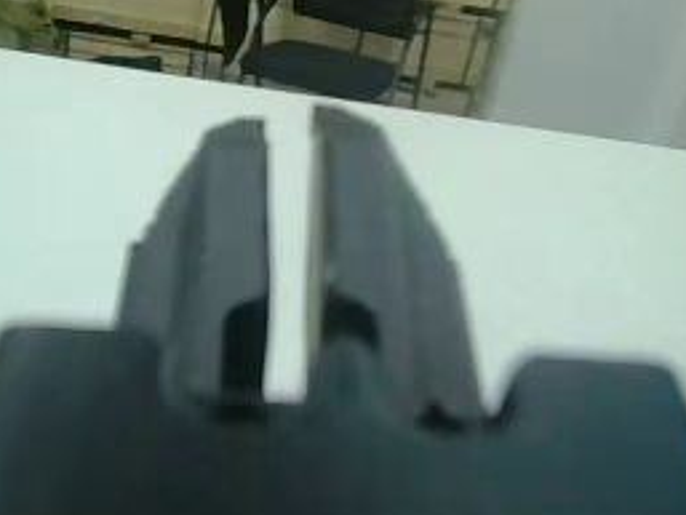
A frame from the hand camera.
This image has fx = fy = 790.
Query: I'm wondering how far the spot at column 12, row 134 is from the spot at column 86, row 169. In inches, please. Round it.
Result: ~3 inches
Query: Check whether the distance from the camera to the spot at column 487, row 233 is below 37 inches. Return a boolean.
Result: true
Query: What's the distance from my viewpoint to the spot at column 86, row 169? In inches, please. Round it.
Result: ~18 inches
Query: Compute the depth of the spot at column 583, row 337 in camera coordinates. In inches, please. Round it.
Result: ~15 inches
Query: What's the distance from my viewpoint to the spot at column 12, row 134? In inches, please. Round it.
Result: ~19 inches
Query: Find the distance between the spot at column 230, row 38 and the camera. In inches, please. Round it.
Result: ~107 inches
